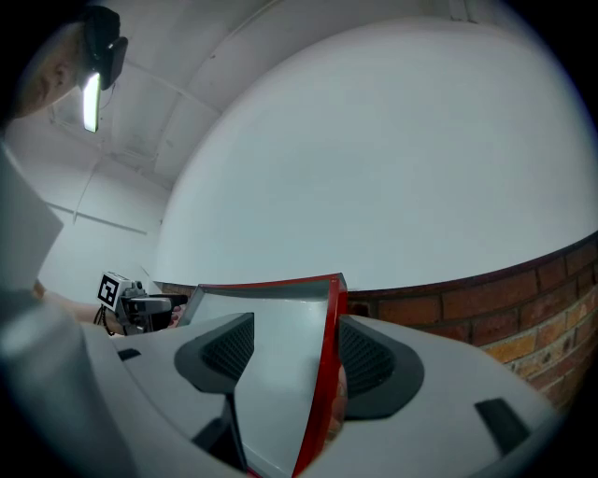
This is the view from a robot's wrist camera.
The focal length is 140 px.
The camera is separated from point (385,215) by 14.6 cm.
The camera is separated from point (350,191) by 17.6 cm.
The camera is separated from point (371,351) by 6.3 cm.
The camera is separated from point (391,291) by 12.6 cm.
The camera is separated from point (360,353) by 7.3 cm.
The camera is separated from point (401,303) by 20.3 cm.
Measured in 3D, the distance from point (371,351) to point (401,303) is 20.2 cm.
